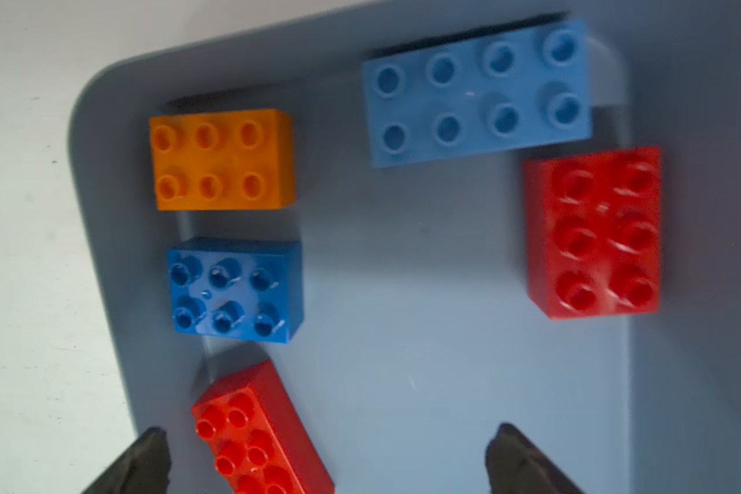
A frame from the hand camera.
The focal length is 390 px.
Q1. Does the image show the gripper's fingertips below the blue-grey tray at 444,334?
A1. yes

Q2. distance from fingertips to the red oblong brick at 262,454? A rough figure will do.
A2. about 3 in

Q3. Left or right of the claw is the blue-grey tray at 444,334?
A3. right

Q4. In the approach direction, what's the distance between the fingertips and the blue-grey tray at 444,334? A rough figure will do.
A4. about 2 in

